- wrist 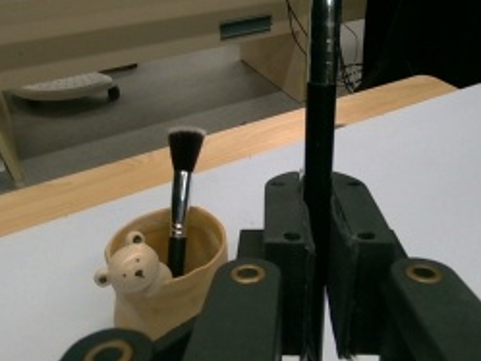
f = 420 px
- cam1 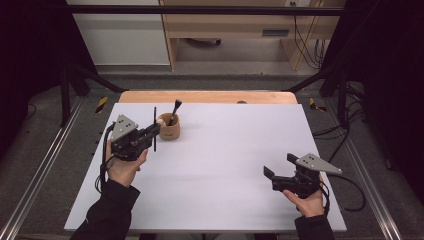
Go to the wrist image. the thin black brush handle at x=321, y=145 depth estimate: 9 cm
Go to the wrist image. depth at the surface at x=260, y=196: 43 cm
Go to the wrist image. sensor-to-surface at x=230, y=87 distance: 199 cm
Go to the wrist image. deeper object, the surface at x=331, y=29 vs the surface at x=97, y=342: The surface at x=331, y=29
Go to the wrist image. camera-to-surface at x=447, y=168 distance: 45 cm
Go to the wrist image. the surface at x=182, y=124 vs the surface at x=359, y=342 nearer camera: The surface at x=359, y=342
